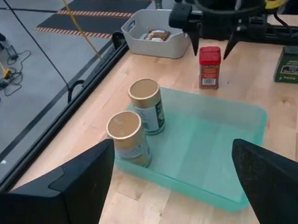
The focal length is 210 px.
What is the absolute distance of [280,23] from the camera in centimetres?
62.8

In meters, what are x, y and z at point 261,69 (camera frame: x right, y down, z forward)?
(0.288, -0.109, 0.536)

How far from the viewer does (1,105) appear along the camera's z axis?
195.7 centimetres

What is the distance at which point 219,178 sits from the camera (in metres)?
0.369

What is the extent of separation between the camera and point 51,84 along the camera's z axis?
206.3 centimetres

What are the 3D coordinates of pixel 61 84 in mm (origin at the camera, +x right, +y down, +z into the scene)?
(-833, -261, 2026)

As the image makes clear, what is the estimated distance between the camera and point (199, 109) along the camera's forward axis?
459 millimetres

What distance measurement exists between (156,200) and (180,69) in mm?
360

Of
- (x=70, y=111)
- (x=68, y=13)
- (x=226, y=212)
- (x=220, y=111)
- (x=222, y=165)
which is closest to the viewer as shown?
(x=226, y=212)

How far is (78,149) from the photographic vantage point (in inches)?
18.15

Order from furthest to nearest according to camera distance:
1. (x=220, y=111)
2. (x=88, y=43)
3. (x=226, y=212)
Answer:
1. (x=88, y=43)
2. (x=220, y=111)
3. (x=226, y=212)

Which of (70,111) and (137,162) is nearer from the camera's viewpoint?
(137,162)

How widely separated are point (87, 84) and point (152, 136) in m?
0.252

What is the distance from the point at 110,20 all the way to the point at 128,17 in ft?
0.822

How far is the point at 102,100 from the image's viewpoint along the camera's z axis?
1.821 ft

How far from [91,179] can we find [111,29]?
2762mm

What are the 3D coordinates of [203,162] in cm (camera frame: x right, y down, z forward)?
(10.2, 9.5, 39.4)

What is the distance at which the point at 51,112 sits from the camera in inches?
70.59

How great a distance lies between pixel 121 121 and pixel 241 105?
0.741 ft

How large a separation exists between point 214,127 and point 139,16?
468 mm

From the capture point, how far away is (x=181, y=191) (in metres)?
0.355

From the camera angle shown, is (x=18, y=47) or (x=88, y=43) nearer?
(x=88, y=43)

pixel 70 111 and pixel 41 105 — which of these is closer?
pixel 70 111
